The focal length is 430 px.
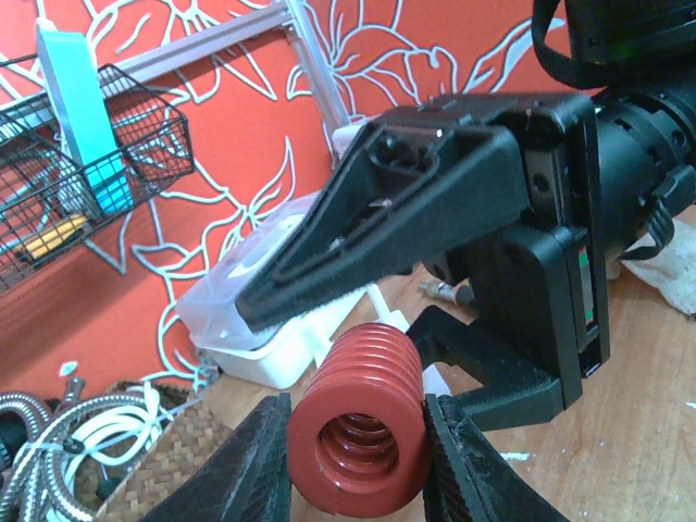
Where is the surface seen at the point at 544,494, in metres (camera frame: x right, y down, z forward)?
(0.138, 0.166, 0.306)

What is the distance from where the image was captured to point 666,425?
310 millimetres

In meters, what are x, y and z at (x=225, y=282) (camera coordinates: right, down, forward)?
(-0.157, 0.019, 0.512)

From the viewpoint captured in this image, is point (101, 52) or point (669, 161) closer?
point (669, 161)

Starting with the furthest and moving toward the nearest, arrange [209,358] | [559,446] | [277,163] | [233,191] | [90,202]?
[277,163], [233,191], [209,358], [90,202], [559,446]

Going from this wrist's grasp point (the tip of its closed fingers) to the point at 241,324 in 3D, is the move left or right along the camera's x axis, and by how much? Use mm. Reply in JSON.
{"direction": "left", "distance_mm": 125}

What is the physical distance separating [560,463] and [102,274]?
21.14 inches

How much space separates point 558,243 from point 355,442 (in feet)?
0.248

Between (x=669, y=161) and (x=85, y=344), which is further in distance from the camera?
(x=85, y=344)

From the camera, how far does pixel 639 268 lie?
40.2cm

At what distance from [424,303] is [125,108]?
1.511 feet

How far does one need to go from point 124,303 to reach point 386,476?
0.558 m

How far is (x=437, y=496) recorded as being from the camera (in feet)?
0.262

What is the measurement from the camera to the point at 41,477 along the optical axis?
36.6cm

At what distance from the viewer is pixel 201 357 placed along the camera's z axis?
0.612m

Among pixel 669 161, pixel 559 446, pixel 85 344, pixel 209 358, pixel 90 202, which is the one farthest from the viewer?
pixel 209 358

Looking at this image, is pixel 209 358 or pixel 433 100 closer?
pixel 433 100

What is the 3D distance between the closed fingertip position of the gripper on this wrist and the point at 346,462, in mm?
12

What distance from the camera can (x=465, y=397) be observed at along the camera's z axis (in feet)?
0.468

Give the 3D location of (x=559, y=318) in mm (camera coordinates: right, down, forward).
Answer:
(60, 15, 125)

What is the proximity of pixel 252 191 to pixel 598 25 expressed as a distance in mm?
605

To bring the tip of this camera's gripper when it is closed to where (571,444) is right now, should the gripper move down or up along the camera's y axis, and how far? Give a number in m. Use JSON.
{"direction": "down", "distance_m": 0.105}

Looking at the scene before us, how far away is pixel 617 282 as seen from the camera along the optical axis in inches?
17.54

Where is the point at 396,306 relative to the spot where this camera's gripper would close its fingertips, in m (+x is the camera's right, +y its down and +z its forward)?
(0.054, 0.020, 0.475)

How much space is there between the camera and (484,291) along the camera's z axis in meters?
0.159

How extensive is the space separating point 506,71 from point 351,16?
0.265 m

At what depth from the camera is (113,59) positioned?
53.0 cm
